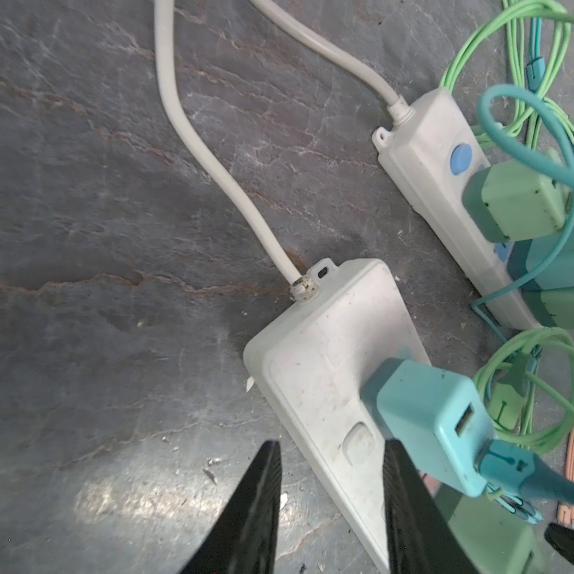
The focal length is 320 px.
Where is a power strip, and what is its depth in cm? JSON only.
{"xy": [430, 154], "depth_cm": 18.1}
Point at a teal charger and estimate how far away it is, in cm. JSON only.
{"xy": [420, 399], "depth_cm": 12.3}
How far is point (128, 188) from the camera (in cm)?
12.6
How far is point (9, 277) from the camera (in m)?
0.11
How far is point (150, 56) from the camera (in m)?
0.13
